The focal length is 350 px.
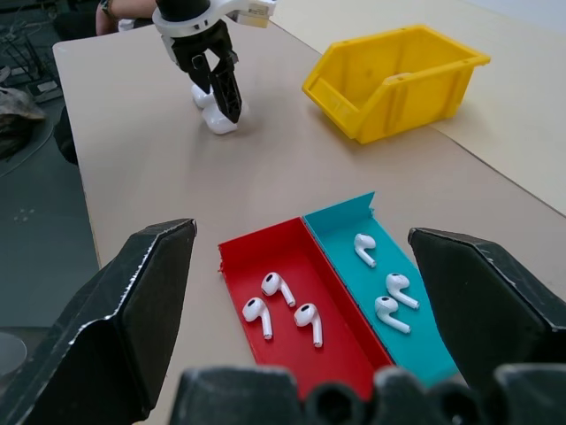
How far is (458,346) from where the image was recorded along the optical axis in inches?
3.09

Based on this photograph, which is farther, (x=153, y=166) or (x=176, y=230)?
(x=153, y=166)

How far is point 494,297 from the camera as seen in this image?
6.7 centimetres

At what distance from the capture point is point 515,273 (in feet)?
0.218

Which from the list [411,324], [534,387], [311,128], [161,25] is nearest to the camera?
[534,387]

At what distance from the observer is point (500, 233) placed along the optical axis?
300 millimetres

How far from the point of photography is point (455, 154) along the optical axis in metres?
0.377

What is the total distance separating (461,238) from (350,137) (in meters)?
0.311

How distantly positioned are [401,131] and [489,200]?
128 mm

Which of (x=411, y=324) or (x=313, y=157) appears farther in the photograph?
(x=313, y=157)

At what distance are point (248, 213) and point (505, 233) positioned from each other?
22.9cm

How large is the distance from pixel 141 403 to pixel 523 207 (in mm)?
362

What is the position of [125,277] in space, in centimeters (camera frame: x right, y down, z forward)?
(-2.8, 1.2, 6.3)

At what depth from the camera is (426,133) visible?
406 millimetres

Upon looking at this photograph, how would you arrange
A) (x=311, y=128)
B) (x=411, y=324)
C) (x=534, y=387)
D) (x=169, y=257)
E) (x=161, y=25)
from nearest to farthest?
(x=534, y=387), (x=169, y=257), (x=411, y=324), (x=161, y=25), (x=311, y=128)

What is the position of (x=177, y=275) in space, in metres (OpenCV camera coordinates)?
(-0.024, 0.015, 0.082)

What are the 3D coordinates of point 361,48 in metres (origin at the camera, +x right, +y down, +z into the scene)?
(0.102, -0.203, 0.431)

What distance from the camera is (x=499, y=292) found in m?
0.066

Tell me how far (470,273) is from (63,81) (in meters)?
0.648

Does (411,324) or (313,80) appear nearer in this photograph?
(411,324)

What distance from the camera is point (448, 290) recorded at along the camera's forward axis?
0.083 meters

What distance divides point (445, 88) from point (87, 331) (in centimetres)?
43.0

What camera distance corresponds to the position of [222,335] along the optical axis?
248 millimetres
